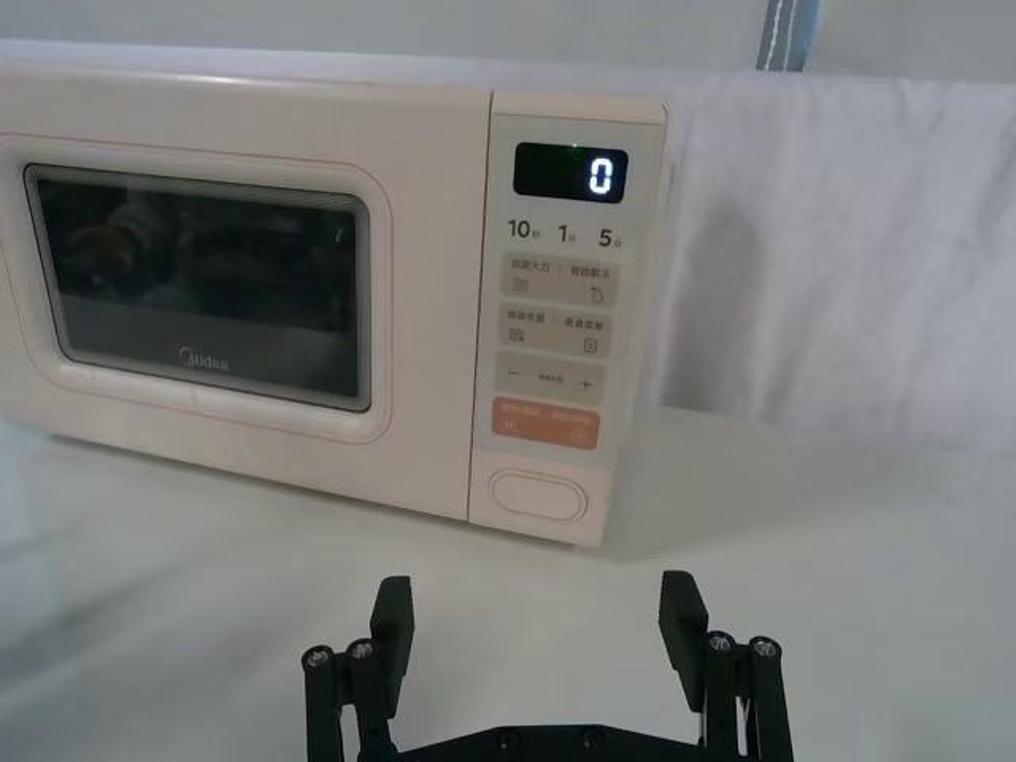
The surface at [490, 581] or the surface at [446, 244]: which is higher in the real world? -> It's the surface at [446, 244].
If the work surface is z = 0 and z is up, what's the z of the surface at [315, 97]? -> Its height is 0.241 metres.
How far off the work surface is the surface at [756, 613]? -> It's 0.000 metres up.
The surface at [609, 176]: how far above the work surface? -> Its height is 0.218 metres.
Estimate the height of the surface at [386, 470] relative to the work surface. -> Its height is 0.037 metres.
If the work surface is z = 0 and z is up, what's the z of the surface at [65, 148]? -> It's 0.204 metres up.
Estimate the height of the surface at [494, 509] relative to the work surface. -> It's 0.026 metres up.
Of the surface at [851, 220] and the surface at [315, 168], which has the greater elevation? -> It's the surface at [315, 168].
